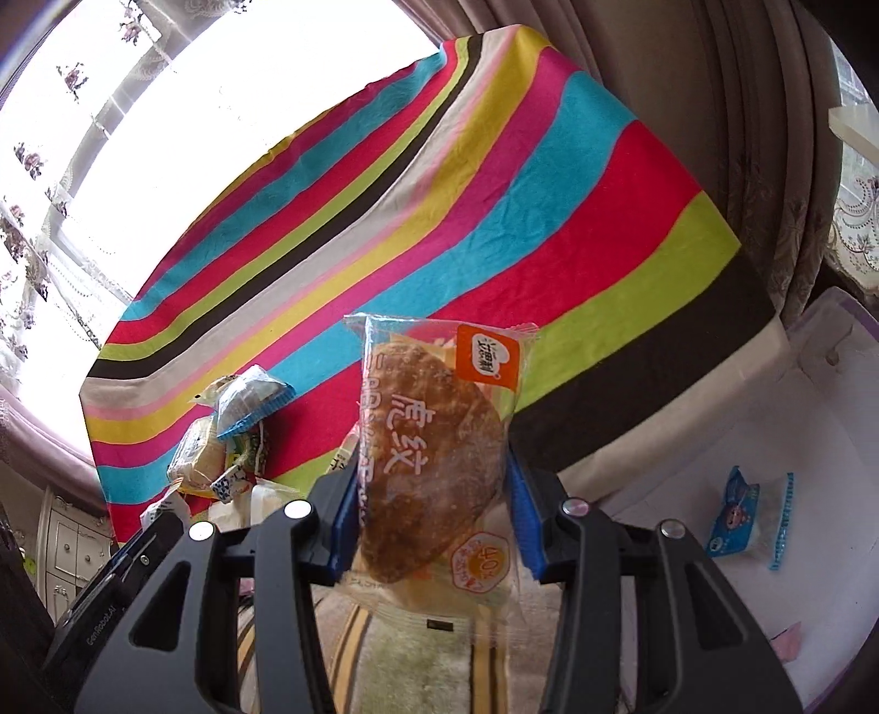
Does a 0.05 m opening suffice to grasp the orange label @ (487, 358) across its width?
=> Yes
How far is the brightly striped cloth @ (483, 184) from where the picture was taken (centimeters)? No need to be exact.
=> It's roughly 28 cm from the lens.
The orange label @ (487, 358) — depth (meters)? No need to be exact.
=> Estimated at 0.12 m.
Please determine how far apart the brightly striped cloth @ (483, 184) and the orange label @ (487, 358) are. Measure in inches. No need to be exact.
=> About 9 in, straight-line.
